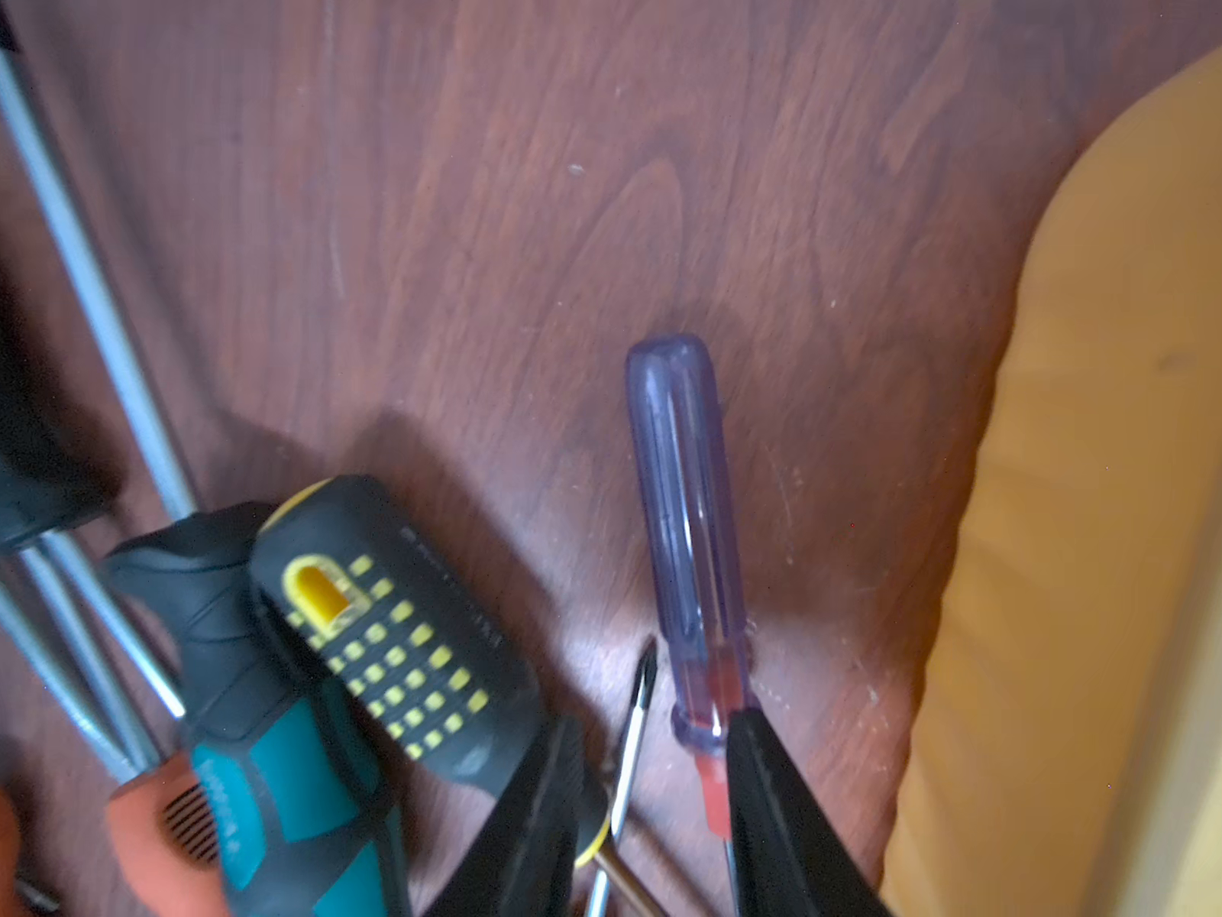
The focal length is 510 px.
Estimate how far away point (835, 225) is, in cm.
10.7
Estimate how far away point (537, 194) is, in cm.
10.6
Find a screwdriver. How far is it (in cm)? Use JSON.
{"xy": [670, 367], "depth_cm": 10.0}
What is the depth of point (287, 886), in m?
0.102
